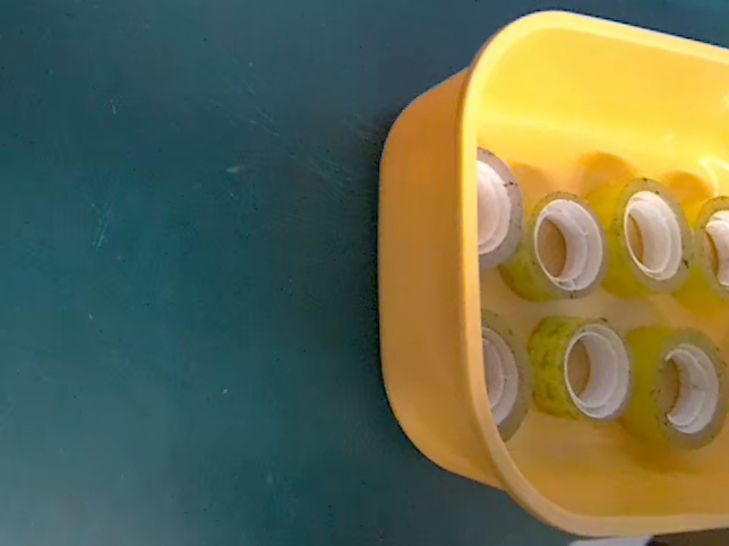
The point at <111, 502> — depth?
Answer:
0.250 metres
The point at <371, 214> — depth?
Answer:
0.313 metres
The point at <22, 377> — depth?
Answer:
0.233 metres
